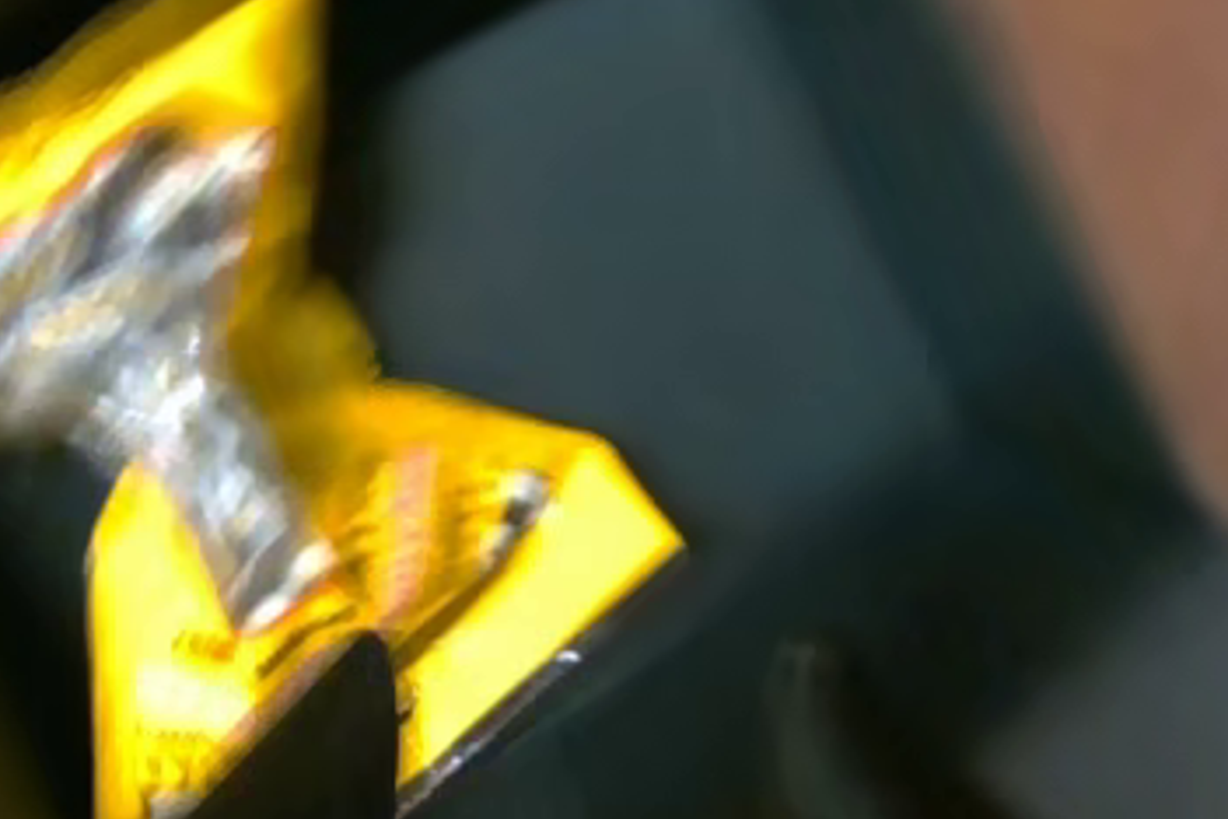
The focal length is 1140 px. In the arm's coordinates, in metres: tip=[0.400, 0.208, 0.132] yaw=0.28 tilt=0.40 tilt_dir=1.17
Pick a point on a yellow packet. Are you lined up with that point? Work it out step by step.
Yellow packet: at (488, 516)
Where the gripper would land: (418, 425)
Offset right in the picture ~ 0.011 m
Offset up in the picture ~ -0.016 m
Picture right, in the arm's axes = (cos(yaw), sin(yaw)) = (cos(0.28), sin(0.28)) = (0.961, 0.276)
Picture up, in the arm's axes = (-sin(yaw), cos(yaw)) = (-0.276, 0.961)
Move = offset right * picture right + offset up * picture up = 0.011 * (0.961, 0.276) + (-0.016) * (-0.276, 0.961) = (0.015, -0.012) m
Target = tip + move = (0.400, 0.208) + (0.015, -0.012) = (0.415, 0.196) m
Length of the move = sqrt(0.015**2 + (-0.012)**2) = 0.019 m
Lined up (within 0.02 m)? 0.019 < 0.02, so yes
